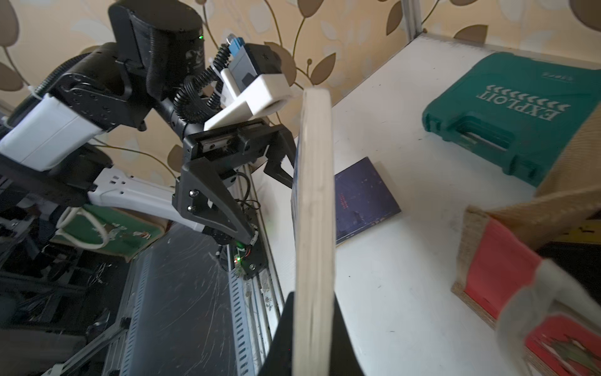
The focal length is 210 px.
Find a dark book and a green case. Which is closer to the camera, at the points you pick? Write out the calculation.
Dark book: pixel (366, 204), depth: about 42.3 cm
Green case: pixel (514, 110), depth: about 34.7 cm
Depths: 34.7 < 42.3
Closer to the camera: green case
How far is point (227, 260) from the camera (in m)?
0.559
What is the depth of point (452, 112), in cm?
40.3
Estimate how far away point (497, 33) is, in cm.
51.6
